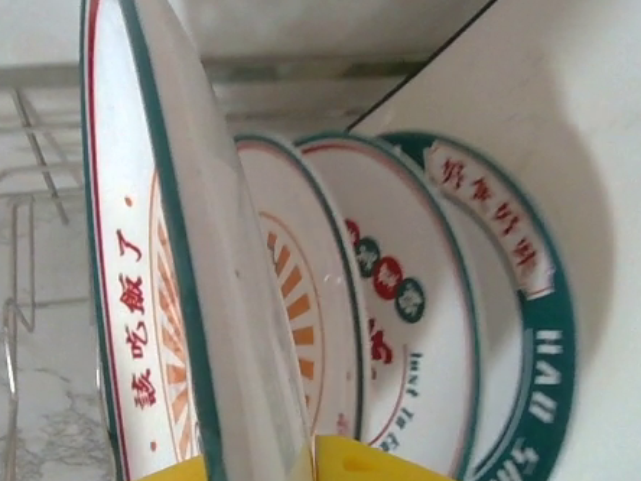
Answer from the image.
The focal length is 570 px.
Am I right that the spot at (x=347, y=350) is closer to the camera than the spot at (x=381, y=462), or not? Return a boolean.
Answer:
false
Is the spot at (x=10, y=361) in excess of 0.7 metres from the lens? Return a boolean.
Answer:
false
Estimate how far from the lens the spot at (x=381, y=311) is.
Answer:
The scene depth at the spot at (x=381, y=311) is 0.219 metres.
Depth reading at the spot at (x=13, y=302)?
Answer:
The camera sees the spot at (x=13, y=302) at a depth of 0.308 metres.
